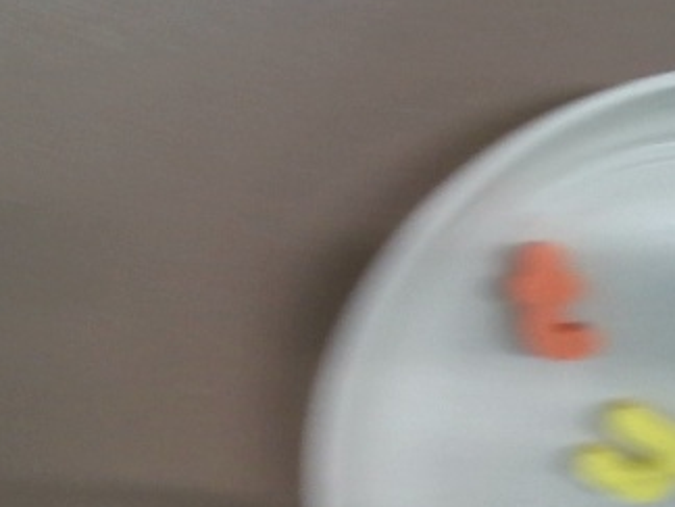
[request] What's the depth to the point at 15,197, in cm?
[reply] approximately 21.5 cm
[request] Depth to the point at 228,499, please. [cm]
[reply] approximately 22.6 cm
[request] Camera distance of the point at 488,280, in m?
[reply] approximately 0.207 m
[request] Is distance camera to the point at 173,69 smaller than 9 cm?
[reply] nope
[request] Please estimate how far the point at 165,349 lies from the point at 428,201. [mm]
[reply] approximately 81 mm
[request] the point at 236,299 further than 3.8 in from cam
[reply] yep
